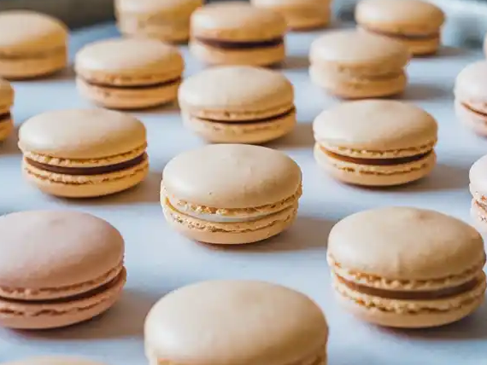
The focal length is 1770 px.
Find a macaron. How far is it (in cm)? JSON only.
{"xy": [236, 347], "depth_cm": 45.4}
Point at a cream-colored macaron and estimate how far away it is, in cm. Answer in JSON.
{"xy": [237, 104], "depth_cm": 61.8}
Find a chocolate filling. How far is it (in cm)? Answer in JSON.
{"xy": [412, 292], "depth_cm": 49.4}
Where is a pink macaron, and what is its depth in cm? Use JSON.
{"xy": [43, 269], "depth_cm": 49.1}
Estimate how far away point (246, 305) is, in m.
0.468
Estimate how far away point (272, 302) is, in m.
0.470
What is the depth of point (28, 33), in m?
0.685
